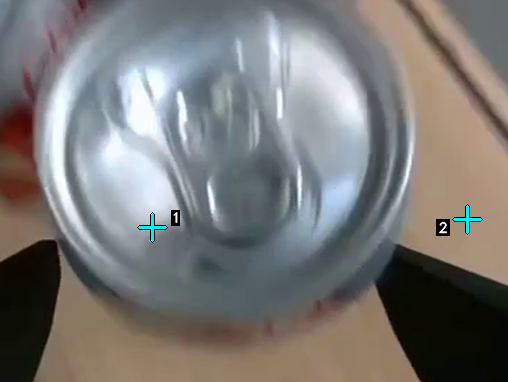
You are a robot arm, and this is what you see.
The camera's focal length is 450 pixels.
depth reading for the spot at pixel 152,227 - 70 mm
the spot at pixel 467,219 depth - 193 mm
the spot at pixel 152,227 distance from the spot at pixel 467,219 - 158 mm
